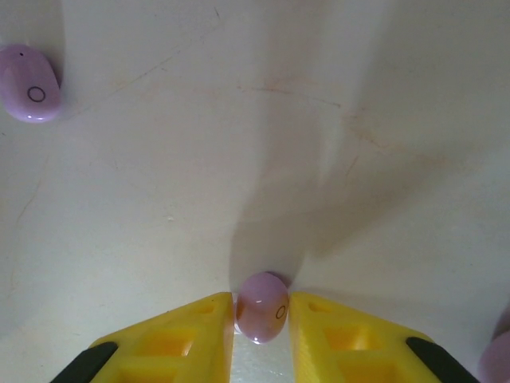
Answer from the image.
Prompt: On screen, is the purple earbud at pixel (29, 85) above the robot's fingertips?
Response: yes

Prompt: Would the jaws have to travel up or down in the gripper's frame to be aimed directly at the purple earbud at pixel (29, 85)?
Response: up

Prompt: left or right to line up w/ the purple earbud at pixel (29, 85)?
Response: left

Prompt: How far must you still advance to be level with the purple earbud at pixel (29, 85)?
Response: approx. 0.020 metres

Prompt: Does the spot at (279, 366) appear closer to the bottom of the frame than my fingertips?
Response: yes

